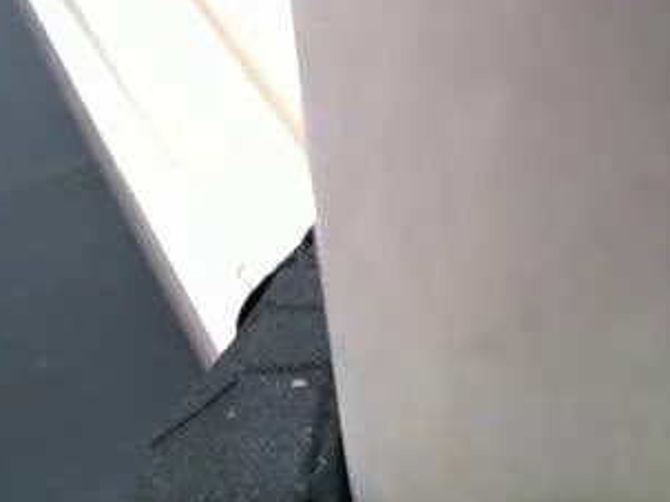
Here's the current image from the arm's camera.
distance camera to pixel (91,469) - 203 mm.
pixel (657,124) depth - 48 mm.
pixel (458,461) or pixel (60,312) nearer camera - Pixel (458,461).
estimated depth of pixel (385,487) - 63 mm.
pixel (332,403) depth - 69 mm.
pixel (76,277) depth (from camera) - 236 mm.
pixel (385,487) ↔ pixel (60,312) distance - 180 mm.
